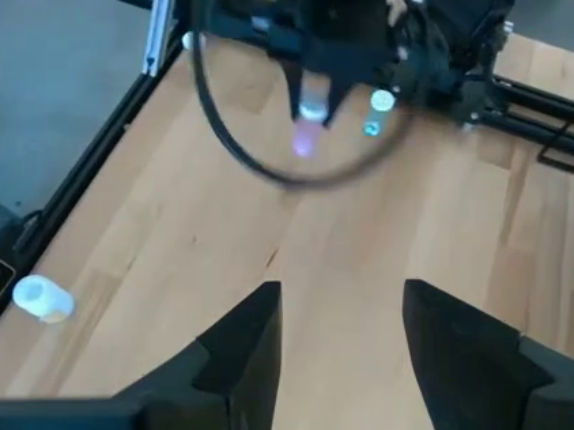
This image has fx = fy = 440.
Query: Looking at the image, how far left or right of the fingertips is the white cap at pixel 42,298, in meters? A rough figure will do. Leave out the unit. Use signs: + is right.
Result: -0.26
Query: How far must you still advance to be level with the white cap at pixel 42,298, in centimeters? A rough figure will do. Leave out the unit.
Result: 26
